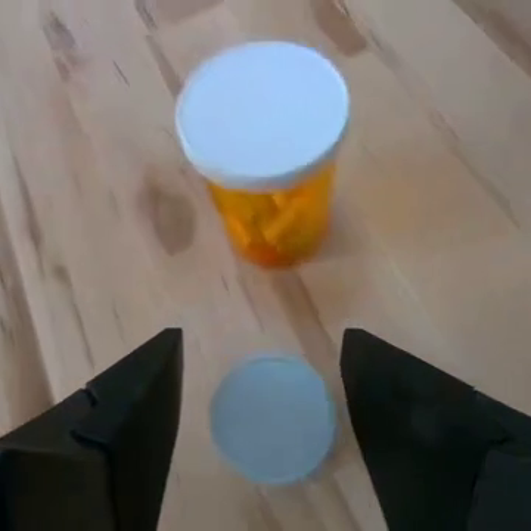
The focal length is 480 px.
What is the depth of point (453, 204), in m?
0.17
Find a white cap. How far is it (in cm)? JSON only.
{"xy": [261, 111], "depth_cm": 12.3}
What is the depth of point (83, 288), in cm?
18.4
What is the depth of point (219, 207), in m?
0.15
